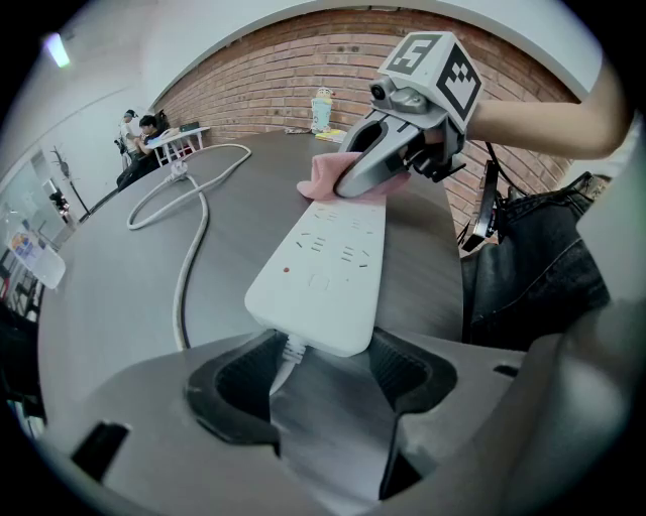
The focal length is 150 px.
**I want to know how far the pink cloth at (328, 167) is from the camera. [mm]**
138mm.

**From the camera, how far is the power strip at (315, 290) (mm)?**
100mm.

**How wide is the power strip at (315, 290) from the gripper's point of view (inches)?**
3.4in.

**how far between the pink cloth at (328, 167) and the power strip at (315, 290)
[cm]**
11.7cm.

